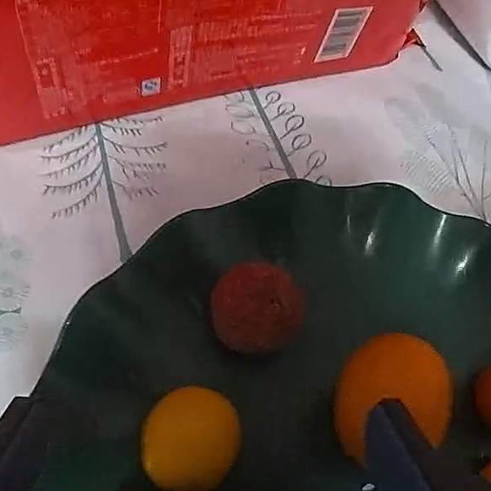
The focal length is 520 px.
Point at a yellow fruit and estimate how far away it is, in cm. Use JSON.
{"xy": [191, 429], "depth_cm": 15.5}
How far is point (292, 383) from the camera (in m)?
0.19
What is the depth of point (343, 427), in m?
0.16
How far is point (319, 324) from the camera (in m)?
0.20
